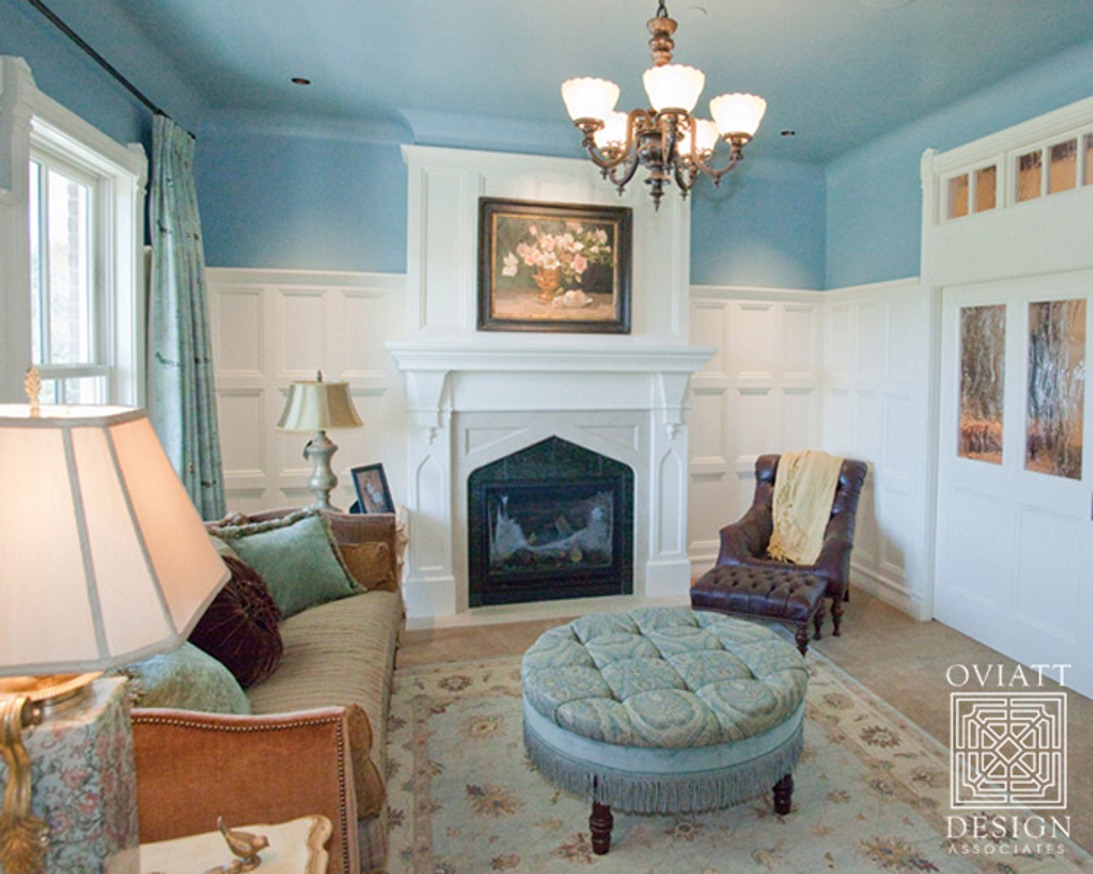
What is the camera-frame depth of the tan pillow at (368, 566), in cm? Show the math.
Edge pixels: (342, 558), (395, 558)
Physical size across the line of sight ≈ 23.5 cm
Size in the image = 395 - 342 = 53 px
Focal length ≈ 750 px
Depth = focal length × physical size / size in the image = 750 × 23.5 / 53 = 332.5 cm
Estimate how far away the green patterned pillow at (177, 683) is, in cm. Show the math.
Edge pixels: (121, 671), (237, 681)
Physical size across the line of sight ≈ 26.8 cm
Size in the image = √((237 - 121)² + (681 - 671)²) = 116 px
Depth = focal length × physical size / size in the image = 750 × 26.8 / 116 = 173.3 cm
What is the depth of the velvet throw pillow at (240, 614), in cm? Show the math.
Edge pixels: (223, 555), (246, 690)
Physical size across the line of sight ≈ 40.1 cm
Size in the image = √((246 - 223)² + (690 - 555)²) = 137 px
Depth = focal length × physical size / size in the image = 750 × 40.1 / 137 = 219.5 cm
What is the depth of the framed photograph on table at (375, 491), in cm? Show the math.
Edge pixels: (368, 464), (377, 514)
Physical size across the line of sight ≈ 27.0 cm
Size in the image = √((377 - 368)² + (514 - 464)²) = 51 px
Depth = focal length × physical size / size in the image = 750 × 27.0 / 51 = 397.1 cm
